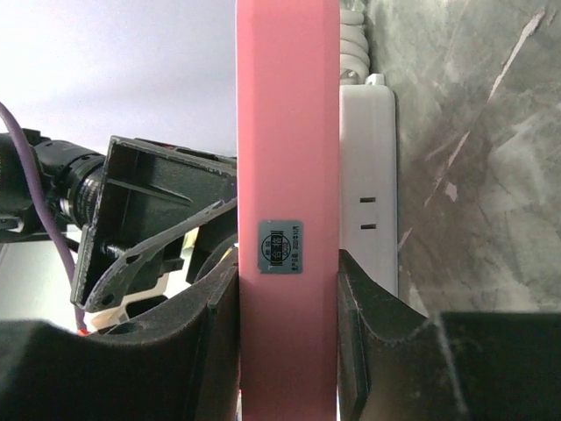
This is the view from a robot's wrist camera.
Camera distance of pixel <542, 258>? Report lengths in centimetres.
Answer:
about 10 cm
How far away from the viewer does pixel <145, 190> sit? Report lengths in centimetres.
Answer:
about 21 cm
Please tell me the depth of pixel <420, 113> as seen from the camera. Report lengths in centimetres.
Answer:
about 16 cm
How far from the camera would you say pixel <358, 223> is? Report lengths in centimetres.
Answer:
about 19 cm
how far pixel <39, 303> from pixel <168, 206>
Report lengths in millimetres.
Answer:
about 2731 mm
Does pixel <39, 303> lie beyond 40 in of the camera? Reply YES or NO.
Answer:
YES
